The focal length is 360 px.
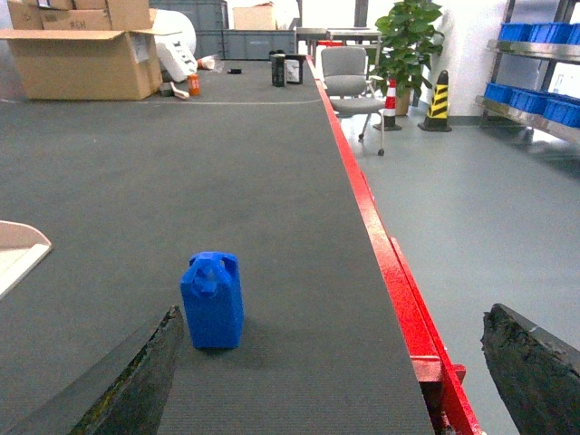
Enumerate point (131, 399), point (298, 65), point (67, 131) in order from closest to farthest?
point (131, 399) → point (67, 131) → point (298, 65)

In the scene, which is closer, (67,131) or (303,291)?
(303,291)

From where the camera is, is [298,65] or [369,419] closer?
[369,419]

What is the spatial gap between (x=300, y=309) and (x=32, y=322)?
290 mm

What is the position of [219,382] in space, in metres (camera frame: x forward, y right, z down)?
(0.322, -0.069, 0.141)

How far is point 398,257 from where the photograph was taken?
0.497m

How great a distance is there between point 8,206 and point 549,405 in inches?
31.26

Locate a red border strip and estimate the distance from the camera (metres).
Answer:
[390,263], 0.487 metres

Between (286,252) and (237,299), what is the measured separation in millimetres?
168

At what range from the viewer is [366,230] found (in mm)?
558

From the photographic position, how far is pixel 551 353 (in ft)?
0.293

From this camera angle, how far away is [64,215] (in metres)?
0.606

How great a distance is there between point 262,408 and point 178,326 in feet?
0.794

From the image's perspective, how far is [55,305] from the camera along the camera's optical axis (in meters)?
0.409

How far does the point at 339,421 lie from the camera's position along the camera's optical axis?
292 mm

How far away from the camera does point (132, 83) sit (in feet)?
4.543

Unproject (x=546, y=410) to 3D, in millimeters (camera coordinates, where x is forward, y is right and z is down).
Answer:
(75, 52, 39)

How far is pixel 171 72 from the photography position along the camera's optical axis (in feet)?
5.780
